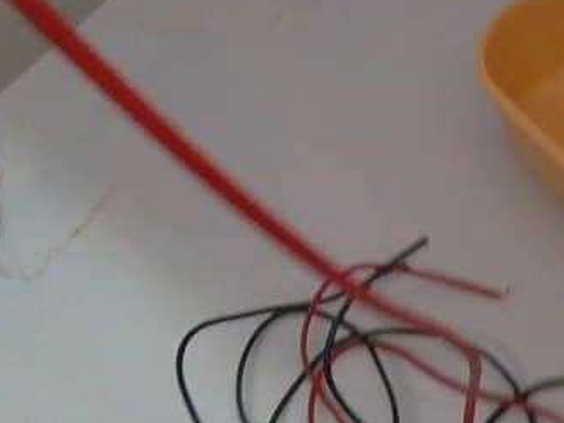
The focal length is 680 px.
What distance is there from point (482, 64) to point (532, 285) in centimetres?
11.5

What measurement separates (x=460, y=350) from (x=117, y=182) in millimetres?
276

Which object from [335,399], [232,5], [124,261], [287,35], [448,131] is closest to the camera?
[335,399]

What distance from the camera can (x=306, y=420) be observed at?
336 millimetres

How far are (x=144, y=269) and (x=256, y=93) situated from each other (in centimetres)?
14.8

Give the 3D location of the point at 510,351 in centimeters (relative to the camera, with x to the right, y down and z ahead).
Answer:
(11.0, 6.8, 31.4)

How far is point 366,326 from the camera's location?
0.352m

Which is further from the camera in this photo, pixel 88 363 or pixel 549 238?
pixel 88 363

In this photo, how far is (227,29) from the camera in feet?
1.778

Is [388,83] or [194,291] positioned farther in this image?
[388,83]

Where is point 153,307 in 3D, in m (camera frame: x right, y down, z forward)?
(-0.076, 0.058, 0.415)

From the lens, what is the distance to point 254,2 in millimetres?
550

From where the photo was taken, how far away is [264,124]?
46.7 cm

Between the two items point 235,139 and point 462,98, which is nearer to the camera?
point 462,98

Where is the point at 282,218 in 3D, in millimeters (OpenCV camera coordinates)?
(1, 4, 415)

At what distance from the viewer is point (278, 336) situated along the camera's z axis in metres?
0.369

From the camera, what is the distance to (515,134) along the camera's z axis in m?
0.340

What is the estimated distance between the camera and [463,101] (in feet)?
1.352

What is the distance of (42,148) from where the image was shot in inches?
21.41

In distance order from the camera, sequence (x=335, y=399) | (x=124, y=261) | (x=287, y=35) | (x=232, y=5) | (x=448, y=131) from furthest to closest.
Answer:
(x=232, y=5) → (x=287, y=35) → (x=124, y=261) → (x=448, y=131) → (x=335, y=399)

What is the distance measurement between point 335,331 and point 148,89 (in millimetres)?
272

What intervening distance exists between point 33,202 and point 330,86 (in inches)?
9.10

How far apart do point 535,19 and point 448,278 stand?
0.495 ft
